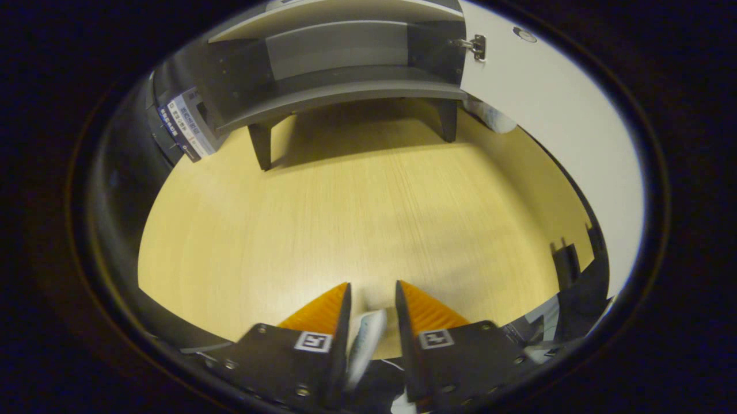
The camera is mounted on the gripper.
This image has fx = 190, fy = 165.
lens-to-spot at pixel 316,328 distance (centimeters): 7.9
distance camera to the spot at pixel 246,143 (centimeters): 31.7
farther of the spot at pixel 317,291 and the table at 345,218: table at 345,218
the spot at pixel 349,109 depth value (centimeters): 37.2
